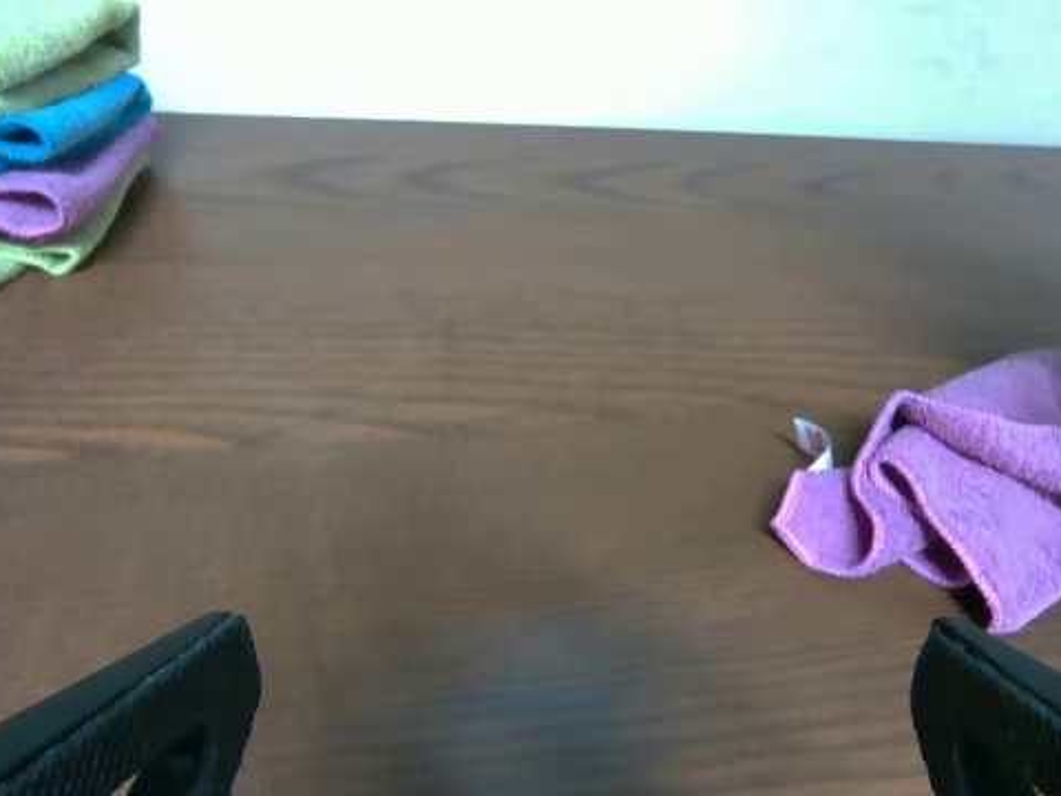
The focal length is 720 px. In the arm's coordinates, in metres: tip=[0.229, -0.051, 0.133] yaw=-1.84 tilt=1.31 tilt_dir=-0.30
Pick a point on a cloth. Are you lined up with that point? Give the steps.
Cloth: at (1024, 474)
Spot straight below the gripper: below the image
Error right in the image ≈ 0.206 m
Error up in the image ≈ 0.160 m
Image right, in the arm's axes = (cos(yaw), sin(yaw)) = (cos(-1.84), sin(-1.84)) = (-0.266, -0.964)
Image up, in the arm's axes = (-sin(yaw), cos(yaw)) = (0.964, -0.266)
Move = error right × image right + error up × image up = 0.206 × (-0.266, -0.964) + 0.160 × (0.964, -0.266) = (0.099, -0.241) m
Target = tip + move = (0.229, -0.051) + (0.099, -0.241) = (0.328, -0.292) m
Length of the move = √(0.099² + (-0.241)²) = 0.261 m
Lined up (within 0.02 m)? 0.261 ≥ 0.02, so no
